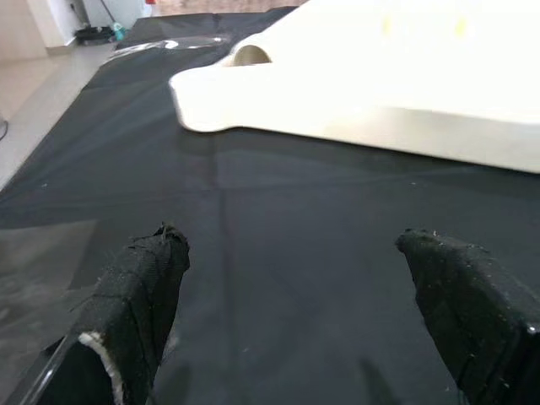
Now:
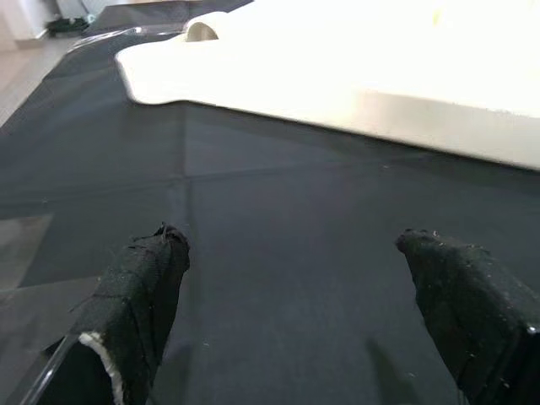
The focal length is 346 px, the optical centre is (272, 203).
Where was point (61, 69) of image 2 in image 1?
[98, 81]
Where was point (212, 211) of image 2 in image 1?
[244, 221]
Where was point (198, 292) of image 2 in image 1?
[233, 299]
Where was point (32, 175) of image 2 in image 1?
[76, 182]
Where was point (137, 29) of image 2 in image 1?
[169, 42]
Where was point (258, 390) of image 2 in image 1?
[293, 395]
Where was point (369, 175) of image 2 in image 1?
[396, 190]
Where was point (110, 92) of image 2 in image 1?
[144, 103]
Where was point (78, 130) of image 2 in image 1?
[116, 140]
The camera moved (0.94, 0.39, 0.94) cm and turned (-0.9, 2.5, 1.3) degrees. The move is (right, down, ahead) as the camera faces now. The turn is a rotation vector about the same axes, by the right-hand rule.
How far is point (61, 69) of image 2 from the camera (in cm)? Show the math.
Same point in image 1: (98, 81)
Lens distortion: small
With the camera's turn undone = (98, 81) rotated by (0.9, -2.5, -1.3) degrees = (75, 76)
Shift in x = 75 - 61 = 14 px
Pixels from centre = 75 - 272 = -197 px
Depth = (focal length * move right - pixels from centre * move ahead) / shift = (346 * 0.94 - (-197) * 0.94) / 14 = (325.24 - (-185.18)) / 14 = 510.42 / 14 = 36.5 cm
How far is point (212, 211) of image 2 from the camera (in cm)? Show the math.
Same point in image 1: (244, 221)
Lens distortion: small
With the camera's turn undone = (244, 221) rotated by (0.9, -2.5, -1.3) degrees = (229, 216)
Shift in x = 229 - 212 = 17 px
Pixels from centre = 229 - 272 = -43 px
Depth = (focal length * move right - pixels from centre * move ahead) / shift = (346 * 0.94 - (-43) * 0.94) / 17 = (325.24 - (-40.42)) / 17 = 365.66 / 17 = 21.5 cm
